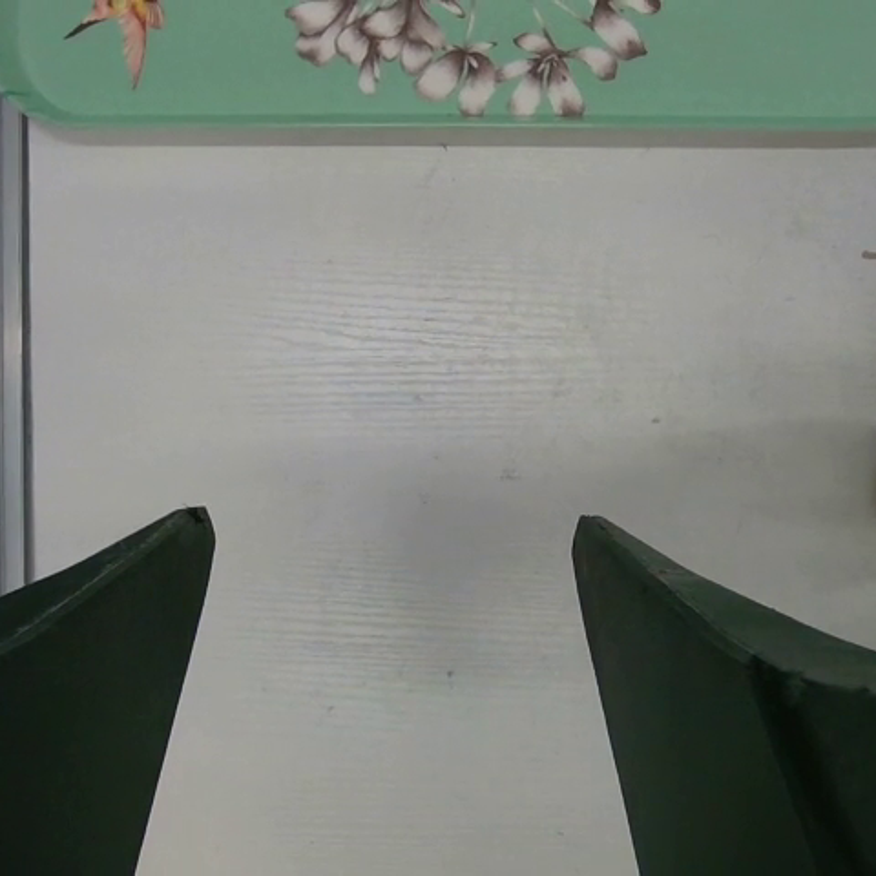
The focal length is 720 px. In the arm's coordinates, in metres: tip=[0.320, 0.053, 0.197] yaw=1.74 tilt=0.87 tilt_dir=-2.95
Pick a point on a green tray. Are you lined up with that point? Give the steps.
Green tray: pixel (814, 64)
Spot straight below the gripper: (416, 476)
Error right in the image ≈ 0.176 m
Error up in the image ≈ 0.185 m
Image right, in the arm's axes = (cos(yaw), sin(yaw)) = (cos(1.74), sin(1.74)) = (-0.168, 0.986)
Image up, in the arm's axes = (-sin(yaw), cos(yaw)) = (-0.986, -0.168)
Move = error right · image right + error up · image up = 0.176 · (-0.168, 0.986) + 0.185 · (-0.986, -0.168) = (-0.212, 0.142) m
Goal = tip + move = (0.320, 0.053) + (-0.212, 0.142) = (0.108, 0.195) m
Distance to move = √((-0.212)² + 0.142²) = 0.255 m
Lined up (within 0.02 m)? 0.255 ≥ 0.02, so no
